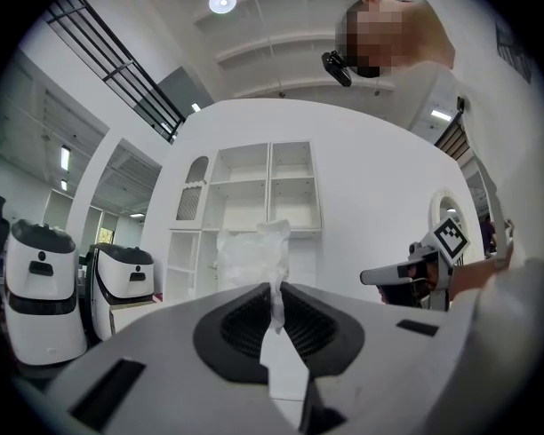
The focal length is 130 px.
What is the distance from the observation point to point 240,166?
1.14 meters

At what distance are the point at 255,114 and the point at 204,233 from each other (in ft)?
5.21

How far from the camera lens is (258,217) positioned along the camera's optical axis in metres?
0.99

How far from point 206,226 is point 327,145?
1.21 meters

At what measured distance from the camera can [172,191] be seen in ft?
4.55

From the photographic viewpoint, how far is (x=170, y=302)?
663mm

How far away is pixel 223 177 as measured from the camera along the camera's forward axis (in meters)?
1.02

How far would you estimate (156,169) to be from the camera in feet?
5.63

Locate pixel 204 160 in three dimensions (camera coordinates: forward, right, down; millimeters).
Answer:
(929, -518, -446)

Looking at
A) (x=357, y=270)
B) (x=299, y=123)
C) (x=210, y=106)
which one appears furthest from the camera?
(x=210, y=106)

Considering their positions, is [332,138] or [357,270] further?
[332,138]

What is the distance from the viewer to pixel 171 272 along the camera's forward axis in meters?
0.74

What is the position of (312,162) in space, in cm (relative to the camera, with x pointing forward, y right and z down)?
(78.1, 25.1, -34.6)

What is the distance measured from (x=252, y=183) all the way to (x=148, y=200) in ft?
13.69

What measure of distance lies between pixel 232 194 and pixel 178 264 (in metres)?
0.66

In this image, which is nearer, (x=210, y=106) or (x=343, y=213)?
(x=343, y=213)

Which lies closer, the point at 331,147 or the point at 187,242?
the point at 187,242

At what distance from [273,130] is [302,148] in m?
0.63

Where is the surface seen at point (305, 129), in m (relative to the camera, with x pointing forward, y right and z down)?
(1.206, 0.340, -0.903)

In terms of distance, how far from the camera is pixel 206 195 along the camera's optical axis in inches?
31.96

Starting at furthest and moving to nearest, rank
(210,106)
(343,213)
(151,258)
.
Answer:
1. (210,106)
2. (151,258)
3. (343,213)

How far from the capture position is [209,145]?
4.834 ft

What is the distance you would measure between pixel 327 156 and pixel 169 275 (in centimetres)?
151.9
